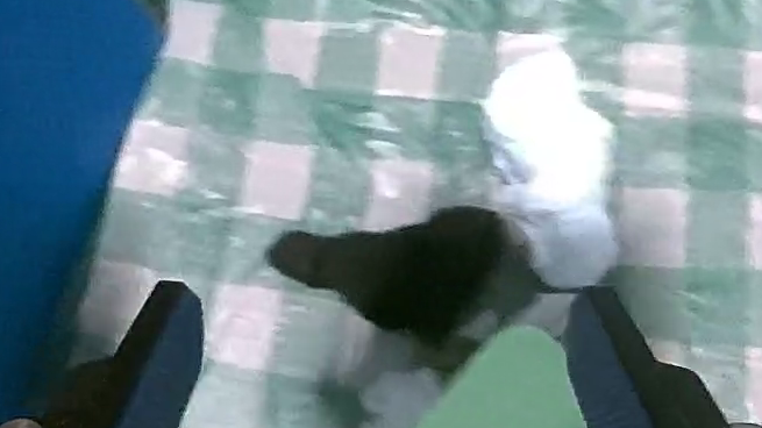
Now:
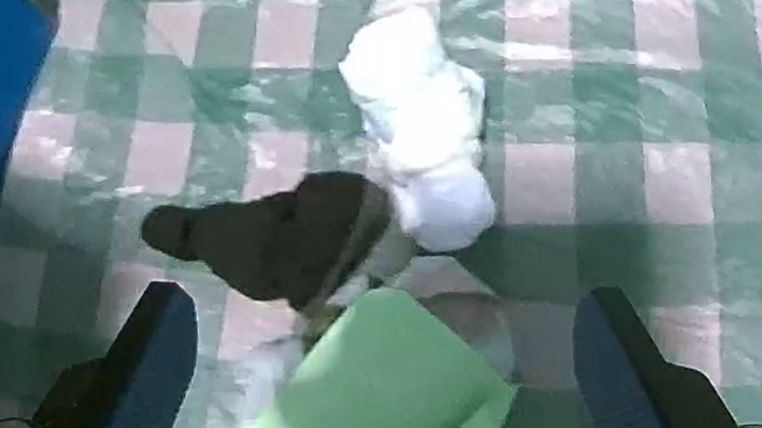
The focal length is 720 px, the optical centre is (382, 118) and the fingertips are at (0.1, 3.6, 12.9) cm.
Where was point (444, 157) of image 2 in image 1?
[576, 199]
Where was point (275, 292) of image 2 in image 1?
[403, 322]
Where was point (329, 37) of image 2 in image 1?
[455, 70]
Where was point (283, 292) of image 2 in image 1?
[411, 323]
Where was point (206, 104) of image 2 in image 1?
[328, 127]
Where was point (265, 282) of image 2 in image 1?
[394, 312]
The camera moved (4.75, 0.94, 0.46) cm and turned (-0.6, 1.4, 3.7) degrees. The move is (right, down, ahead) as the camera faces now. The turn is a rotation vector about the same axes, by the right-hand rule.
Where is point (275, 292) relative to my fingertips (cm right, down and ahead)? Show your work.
Same point in image 1: (403, 322)
Lens distortion: small
Without the rotation = (403, 322) rotated by (0.6, -1.4, -3.7) degrees = (398, 313)
Shift in x = 398 - 275 = 123 px
Pixels from centre = 398 - 382 = 16 px
Depth = (focal length * move right - pixels from centre * move ahead) / shift = (720 * 4.75 - 16 * 0.46) / 123 = (3420 - 7.36) / 123 = 3412.64 / 123 = 27.7 cm
Right of the camera: about -4.2 cm
Down from the camera: about 6.9 cm
Offset = (right, down, depth) - fingertips = (-4.2, 6.9, 27.7) - (0.1, 3.6, 12.9) = (-4.3, 3.3, 14.8) cm
Between the fingers? no
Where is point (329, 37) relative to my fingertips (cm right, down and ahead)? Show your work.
Same point in image 1: (455, 70)
Lens distortion: small
Without the rotation = (455, 70) rotated by (0.6, -1.4, -3.7) degrees = (434, 58)
Shift in x = 434 - 329 = 105 px
Pixels from centre = 434 - 382 = 52 px
Depth = (focal length * move right - pixels from centre * move ahead) / shift = (720 * 4.75 - 52 * 0.46) / 105 = (3420 - 23.92) / 105 = 3396.08 / 105 = 32.3 cm
Right of the camera = (x - centre x) * depth / focal length = (329 - 382) * 32.3 / 720 = -2.4 cm
Down from the camera = (y - centre y) * depth / focal length = (37 - 118) * 32.3 / 720 = -3.6 cm
Offset = (right, down, depth) - fingertips = (-2.4, -3.6, 32.3) - (0.1, 3.6, 12.9) = (-2.5, -7.2, 19.4) cm
Between the fingers? no
